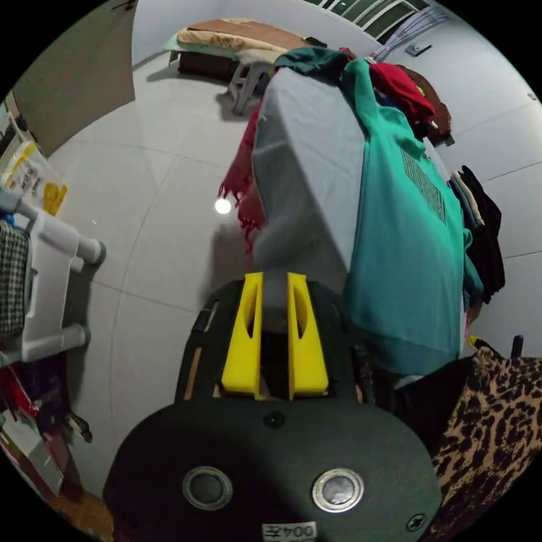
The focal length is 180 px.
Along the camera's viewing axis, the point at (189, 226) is 37.7 in out.
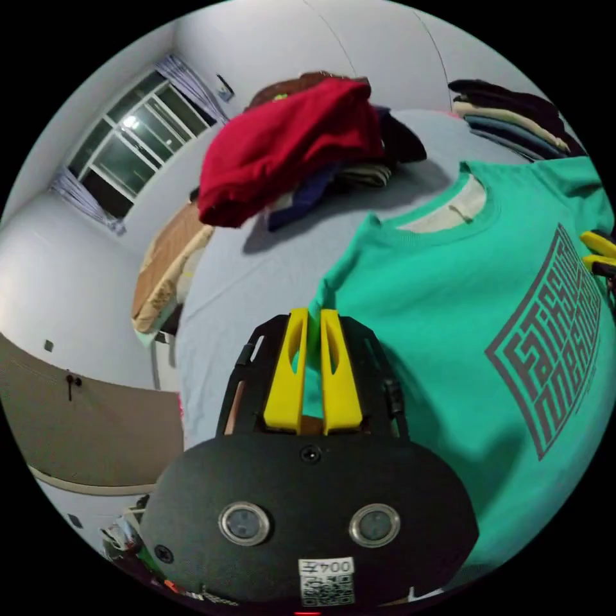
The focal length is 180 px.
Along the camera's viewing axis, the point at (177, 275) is 46.7 in out.
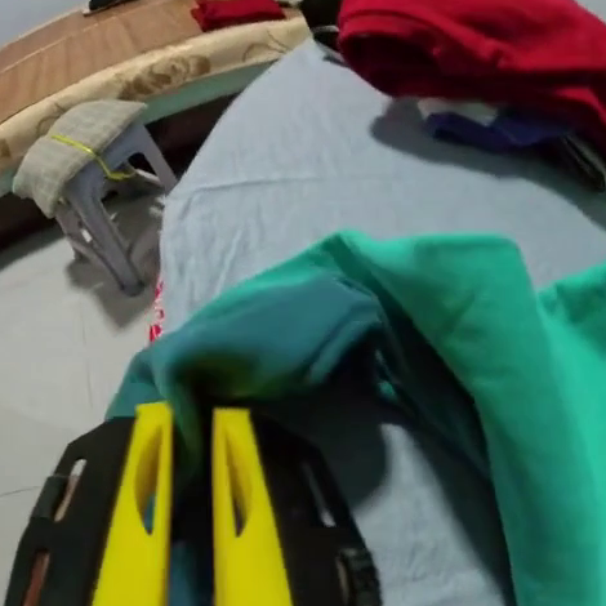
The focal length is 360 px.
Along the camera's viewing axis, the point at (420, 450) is 8.2 in out.
